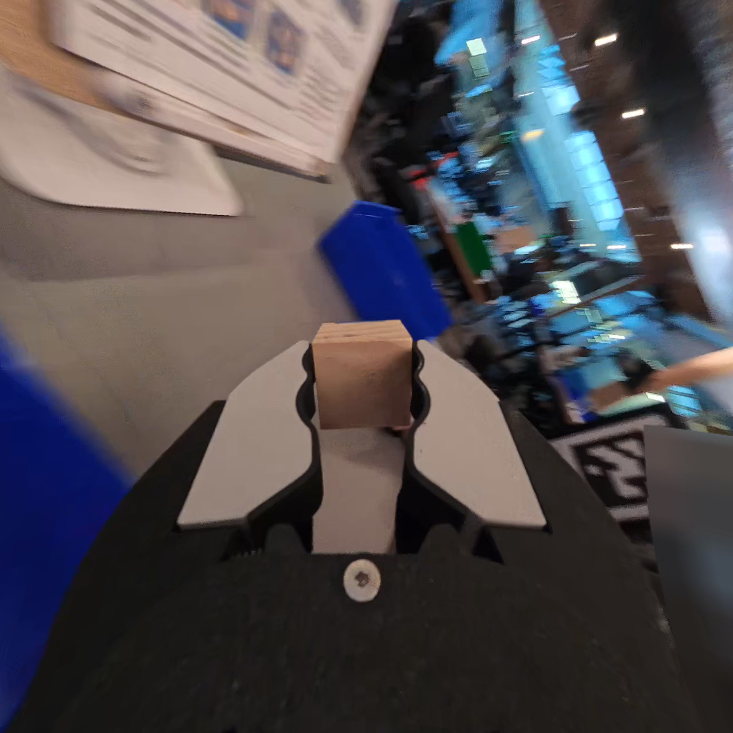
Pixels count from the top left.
farther one between the point at (655, 165) and the point at (535, 186)	point at (535, 186)
the point at (173, 213) camera range (centimeters)	33.7
the point at (132, 154) z distance from camera (centimeters)	31.0
the point at (223, 270) camera range (centimeters)	36.3
the point at (309, 626) z distance from camera (centimeters)	4.4
